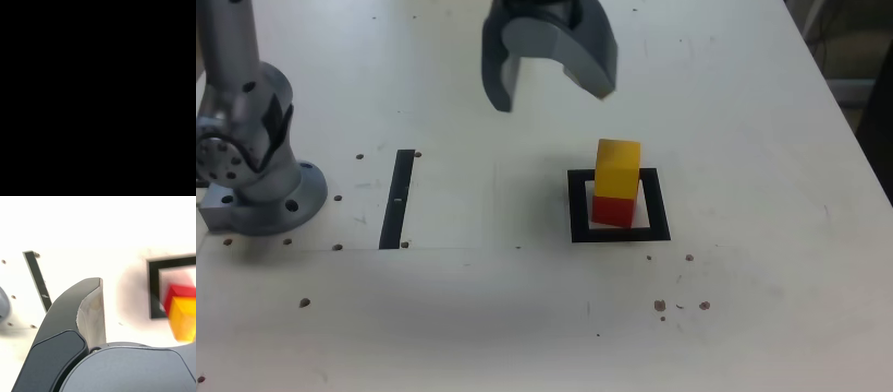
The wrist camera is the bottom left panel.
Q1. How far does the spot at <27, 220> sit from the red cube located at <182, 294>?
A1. 247 mm

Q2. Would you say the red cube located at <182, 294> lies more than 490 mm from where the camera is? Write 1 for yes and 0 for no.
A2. 0

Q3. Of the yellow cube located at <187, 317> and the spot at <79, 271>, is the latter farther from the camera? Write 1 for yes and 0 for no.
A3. 1

